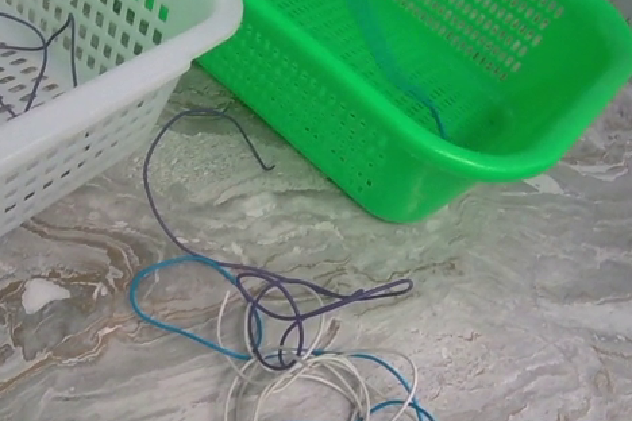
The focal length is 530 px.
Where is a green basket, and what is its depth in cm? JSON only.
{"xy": [481, 157], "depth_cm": 25.2}
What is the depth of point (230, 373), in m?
0.263
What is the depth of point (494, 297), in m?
0.335
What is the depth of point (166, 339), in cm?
26.4
